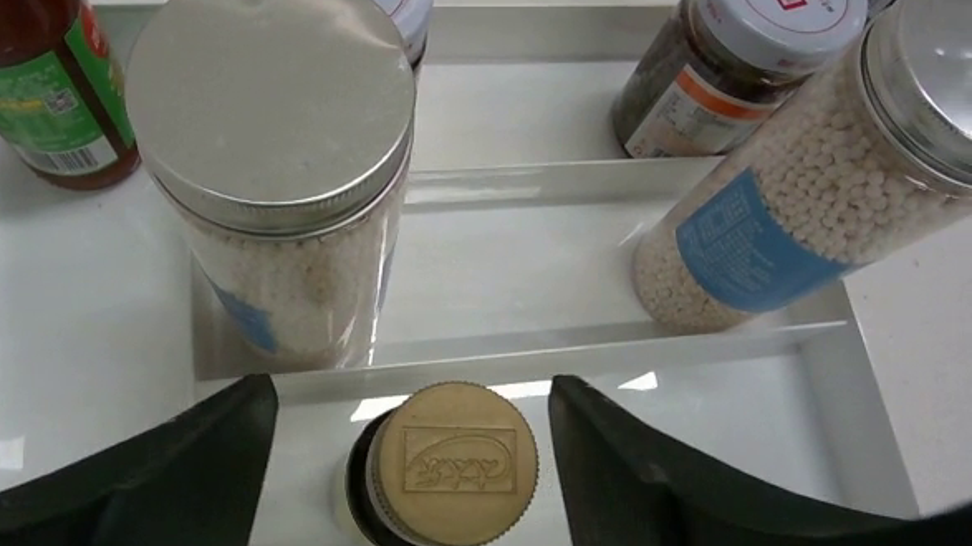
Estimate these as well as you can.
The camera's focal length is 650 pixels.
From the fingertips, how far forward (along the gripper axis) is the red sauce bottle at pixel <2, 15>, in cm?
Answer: Around 10.4 centimeters to go.
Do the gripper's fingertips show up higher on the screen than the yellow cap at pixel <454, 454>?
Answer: Yes.
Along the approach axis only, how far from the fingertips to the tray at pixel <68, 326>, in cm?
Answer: It's 8.0 centimeters.
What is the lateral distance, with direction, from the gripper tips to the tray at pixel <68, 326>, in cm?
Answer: Close to 14.1 centimeters to the left.
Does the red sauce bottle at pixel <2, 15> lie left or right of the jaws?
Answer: Easy: left.
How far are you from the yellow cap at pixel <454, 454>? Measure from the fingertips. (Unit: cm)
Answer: I estimate 4.3 centimeters.
